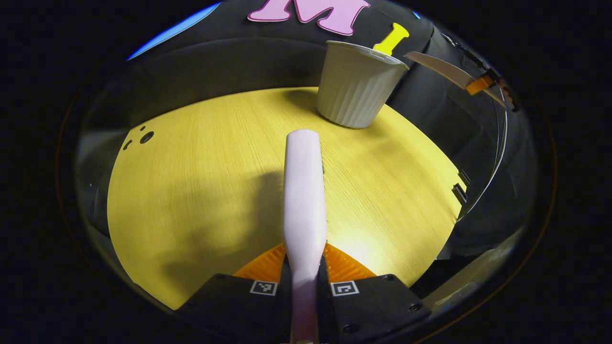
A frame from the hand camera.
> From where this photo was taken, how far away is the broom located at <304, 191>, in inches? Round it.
Around 5 inches
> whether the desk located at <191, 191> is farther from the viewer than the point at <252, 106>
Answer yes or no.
No
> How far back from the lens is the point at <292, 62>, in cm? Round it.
Around 29 centimetres
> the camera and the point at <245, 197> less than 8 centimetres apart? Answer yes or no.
No
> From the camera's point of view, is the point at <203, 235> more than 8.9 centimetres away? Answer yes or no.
Yes
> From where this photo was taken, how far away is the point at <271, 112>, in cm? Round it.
Around 31 centimetres
